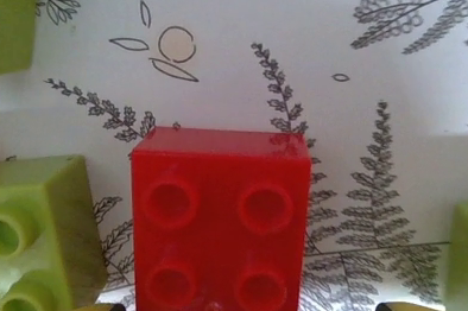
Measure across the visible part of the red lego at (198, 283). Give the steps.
Real span ≈ 3.1 cm
Endpoints: (134, 283), (301, 283)
Span in the image = 301 - 134 = 167 px
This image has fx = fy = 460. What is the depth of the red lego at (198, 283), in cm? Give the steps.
Distance from the camera = focal length * real span / span in the image = 460 * 3.1 / 167 = 8.5 cm
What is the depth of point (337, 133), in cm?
9.7
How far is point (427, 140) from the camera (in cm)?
9.6
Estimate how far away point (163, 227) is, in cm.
8.1
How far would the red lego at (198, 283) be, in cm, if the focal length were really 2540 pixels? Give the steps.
Distance from the camera = focal length * real span / span in the image = 2540 * 3.1 / 167 = 47.1 cm
